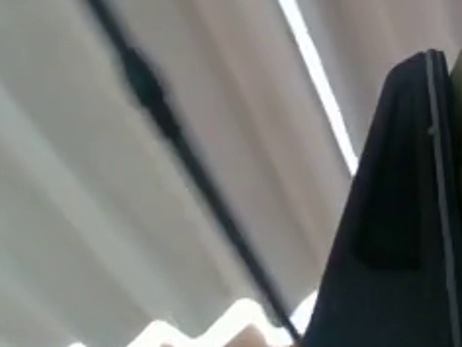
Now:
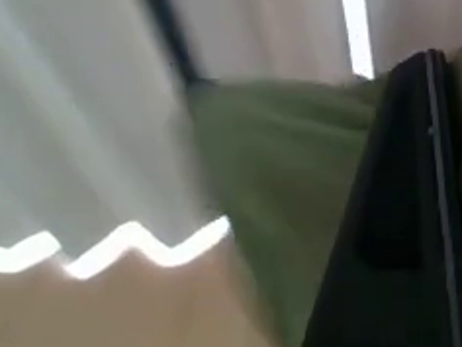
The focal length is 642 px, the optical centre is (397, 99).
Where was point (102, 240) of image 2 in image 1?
[133, 340]
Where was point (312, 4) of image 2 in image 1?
[265, 39]
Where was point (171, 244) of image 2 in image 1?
[196, 335]
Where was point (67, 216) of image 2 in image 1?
[97, 319]
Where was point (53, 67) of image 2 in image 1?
[57, 147]
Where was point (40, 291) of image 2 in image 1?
out of view
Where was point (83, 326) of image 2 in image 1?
out of view
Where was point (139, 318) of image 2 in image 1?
out of view
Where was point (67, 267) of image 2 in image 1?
out of view
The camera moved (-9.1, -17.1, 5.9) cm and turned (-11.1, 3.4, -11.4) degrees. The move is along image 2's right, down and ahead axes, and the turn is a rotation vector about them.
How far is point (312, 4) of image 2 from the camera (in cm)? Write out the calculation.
Match in image 1: (265, 39)
Lens distortion: small
Corrected for the turn = (265, 39) rotated by (11.1, -3.4, 11.4) degrees = (247, -122)
Shift in y = -122 - 4 = -126 px
Pixels from centre = -122 - 99 = -221 px
Depth = (focal length * move down - pixels from centre * move ahead) / shift = (642 * (-17.1) - (-221) * 5.9) / (-126) = (-10978.2 - (-1303.9)) / (-126) = -9674.3 / (-126) = 76.8 cm
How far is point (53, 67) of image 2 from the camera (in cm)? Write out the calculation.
Match in image 1: (57, 147)
Lens distortion: small
Corrected for the turn = (57, 147) rotated by (11.1, -3.4, 11.4) degrees = (11, -53)
Shift in y = -53 - 67 = -120 px
Pixels from centre = -53 - 99 = -152 px
Depth = (focal length * move down - pixels from centre * move ahead) / shift = (642 * (-17.1) - (-152) * 5.9) / (-120) = (-10978.2 - (-896.8)) / (-120) = -10081.4 / (-120) = 84.0 cm
